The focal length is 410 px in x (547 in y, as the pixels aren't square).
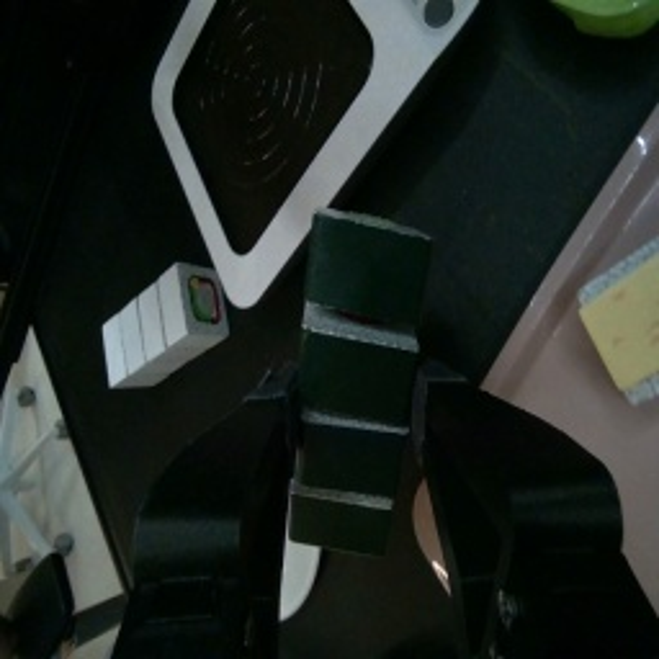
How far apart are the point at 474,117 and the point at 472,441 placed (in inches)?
5.45

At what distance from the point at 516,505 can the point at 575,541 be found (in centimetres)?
1.2

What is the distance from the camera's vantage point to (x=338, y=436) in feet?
0.423

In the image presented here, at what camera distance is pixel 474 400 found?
4.06 inches

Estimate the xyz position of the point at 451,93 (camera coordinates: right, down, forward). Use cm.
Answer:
(5.7, -8.3, 19.1)

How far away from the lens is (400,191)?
0.205 metres

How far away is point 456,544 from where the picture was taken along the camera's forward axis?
106 mm

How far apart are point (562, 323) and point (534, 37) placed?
0.094 m

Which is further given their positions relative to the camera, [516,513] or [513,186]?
[513,186]

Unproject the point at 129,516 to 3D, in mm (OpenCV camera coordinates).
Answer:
(-163, 114, 324)

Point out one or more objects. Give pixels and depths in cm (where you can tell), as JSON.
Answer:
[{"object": "dark block", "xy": [361, 361], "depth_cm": 12.5}, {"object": "white scale", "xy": [297, 104]}]

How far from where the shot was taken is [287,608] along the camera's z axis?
0.782ft

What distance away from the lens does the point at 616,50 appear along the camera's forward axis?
6.22 inches

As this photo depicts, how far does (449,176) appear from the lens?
0.191m

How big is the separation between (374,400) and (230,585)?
0.067 meters

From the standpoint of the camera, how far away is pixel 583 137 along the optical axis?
0.535 ft

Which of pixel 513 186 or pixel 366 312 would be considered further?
pixel 513 186

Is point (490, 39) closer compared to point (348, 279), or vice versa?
point (348, 279)
